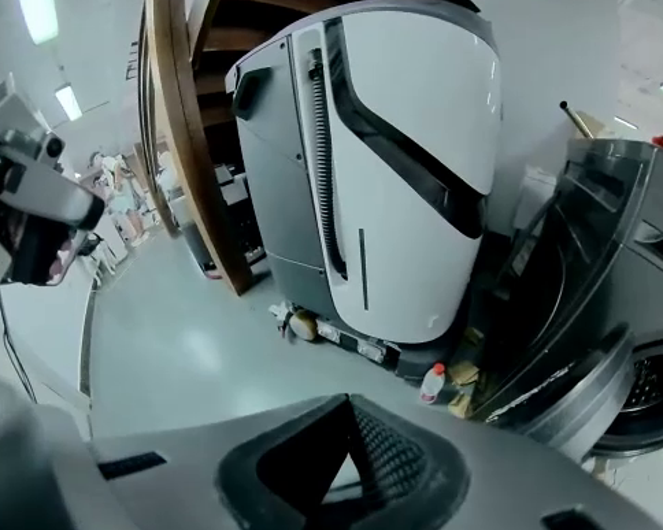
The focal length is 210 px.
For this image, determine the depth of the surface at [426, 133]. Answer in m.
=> Approximately 0.306 meters.
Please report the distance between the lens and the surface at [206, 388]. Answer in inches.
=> Maybe 31.0 inches.
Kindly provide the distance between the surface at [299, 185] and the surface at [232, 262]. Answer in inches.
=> Estimated: 35.6 inches.
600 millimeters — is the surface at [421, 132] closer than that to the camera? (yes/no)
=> Yes
